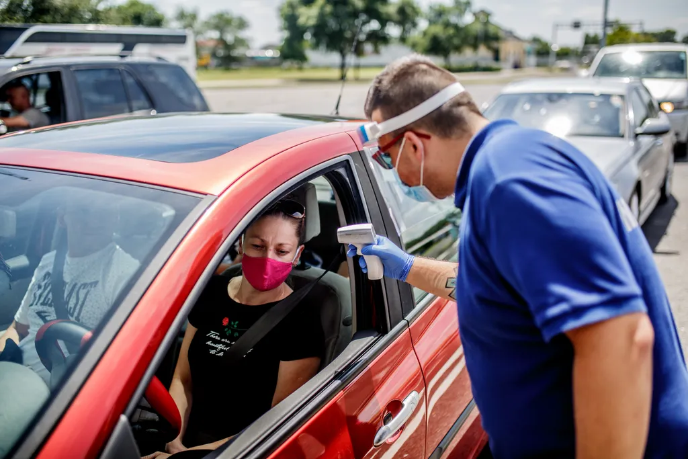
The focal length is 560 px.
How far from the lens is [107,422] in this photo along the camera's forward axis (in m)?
1.05

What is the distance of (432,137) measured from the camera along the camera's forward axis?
139cm

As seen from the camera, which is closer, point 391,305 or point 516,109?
point 391,305

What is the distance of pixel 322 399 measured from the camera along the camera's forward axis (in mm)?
1534

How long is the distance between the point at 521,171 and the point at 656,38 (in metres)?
77.6

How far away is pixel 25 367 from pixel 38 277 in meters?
0.32

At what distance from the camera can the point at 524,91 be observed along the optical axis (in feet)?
21.1

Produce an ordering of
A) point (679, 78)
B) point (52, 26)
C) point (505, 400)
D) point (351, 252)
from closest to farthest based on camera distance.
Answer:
point (505, 400)
point (351, 252)
point (52, 26)
point (679, 78)

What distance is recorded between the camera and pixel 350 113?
20578 millimetres

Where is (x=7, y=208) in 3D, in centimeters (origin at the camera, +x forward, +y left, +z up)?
(167, 101, 6)

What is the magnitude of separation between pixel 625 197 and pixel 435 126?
4186 millimetres

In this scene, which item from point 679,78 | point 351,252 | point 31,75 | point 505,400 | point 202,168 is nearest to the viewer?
point 505,400

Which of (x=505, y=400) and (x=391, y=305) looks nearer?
(x=505, y=400)

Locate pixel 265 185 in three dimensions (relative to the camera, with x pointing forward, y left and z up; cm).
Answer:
(152, 21, 12)

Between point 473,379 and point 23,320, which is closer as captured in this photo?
point 473,379

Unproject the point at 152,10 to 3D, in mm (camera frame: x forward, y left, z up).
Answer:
(45969, 15781, 18083)

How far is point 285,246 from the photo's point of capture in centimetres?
215

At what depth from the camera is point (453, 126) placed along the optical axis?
136 centimetres

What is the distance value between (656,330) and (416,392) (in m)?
0.86

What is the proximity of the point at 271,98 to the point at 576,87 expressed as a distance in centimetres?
2246

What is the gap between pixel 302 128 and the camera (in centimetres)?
205

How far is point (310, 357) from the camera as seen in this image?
77.4 inches

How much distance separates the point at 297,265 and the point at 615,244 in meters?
1.60
